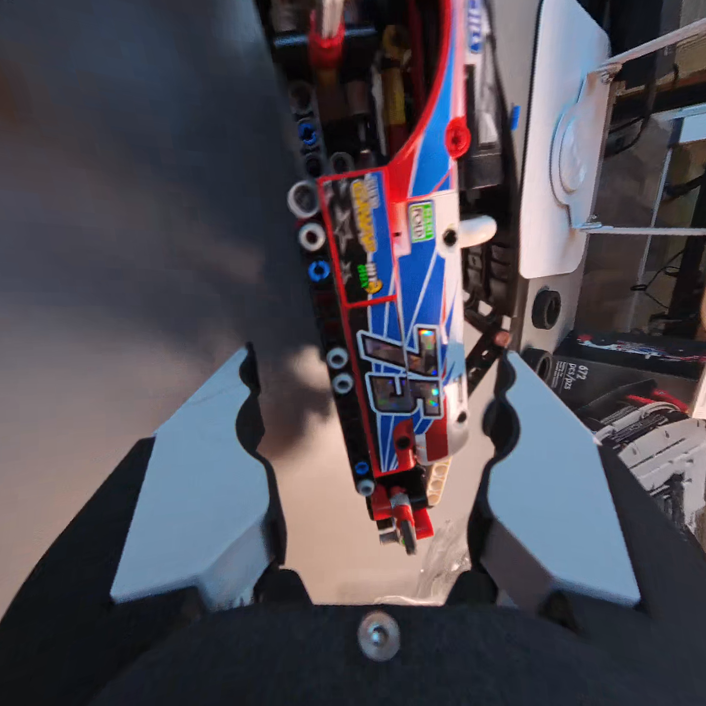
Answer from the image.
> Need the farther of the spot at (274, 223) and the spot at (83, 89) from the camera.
the spot at (274, 223)
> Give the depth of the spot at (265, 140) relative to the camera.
18.3 cm
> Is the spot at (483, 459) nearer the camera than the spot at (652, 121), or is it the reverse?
the spot at (483, 459)
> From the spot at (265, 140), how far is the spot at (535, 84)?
25.8 cm
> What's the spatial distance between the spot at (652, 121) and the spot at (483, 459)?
326.1 cm
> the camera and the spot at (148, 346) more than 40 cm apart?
no
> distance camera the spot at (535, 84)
30.6 cm
